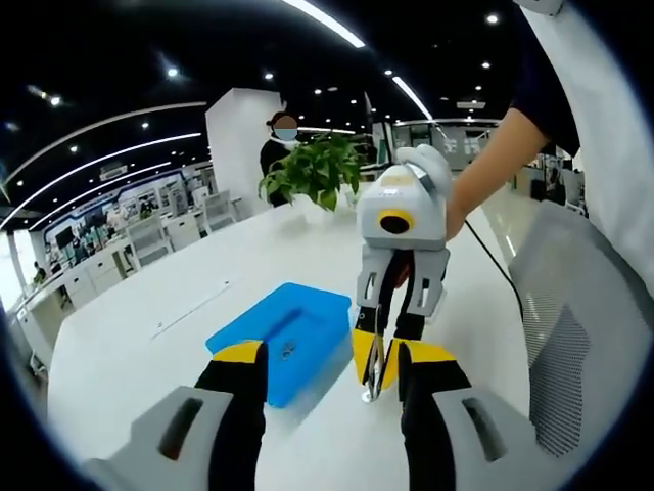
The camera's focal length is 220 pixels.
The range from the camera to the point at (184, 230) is 2.16 metres.
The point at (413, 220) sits 0.15 metres from the camera.
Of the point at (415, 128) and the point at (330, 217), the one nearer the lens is the point at (330, 217).
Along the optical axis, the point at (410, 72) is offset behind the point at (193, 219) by 0.62 metres.
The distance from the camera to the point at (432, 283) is 0.17 metres.
